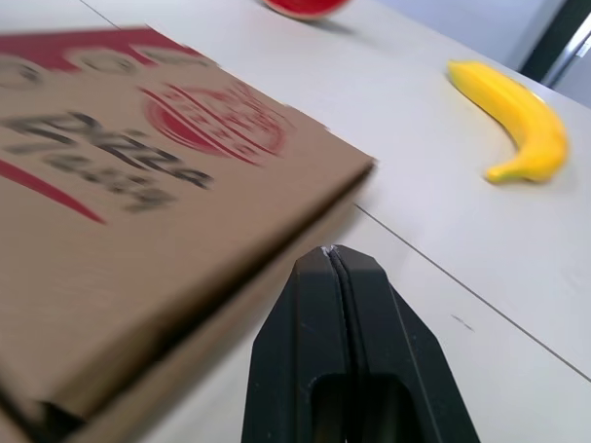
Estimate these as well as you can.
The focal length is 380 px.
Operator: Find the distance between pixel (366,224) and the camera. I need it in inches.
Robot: 9 in
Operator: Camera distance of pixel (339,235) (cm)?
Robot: 22 cm
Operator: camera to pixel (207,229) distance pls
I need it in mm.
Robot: 137 mm
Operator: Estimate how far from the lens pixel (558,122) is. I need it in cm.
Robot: 32 cm
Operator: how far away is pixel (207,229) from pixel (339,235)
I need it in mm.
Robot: 99 mm
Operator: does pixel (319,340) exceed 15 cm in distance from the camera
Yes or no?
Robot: No
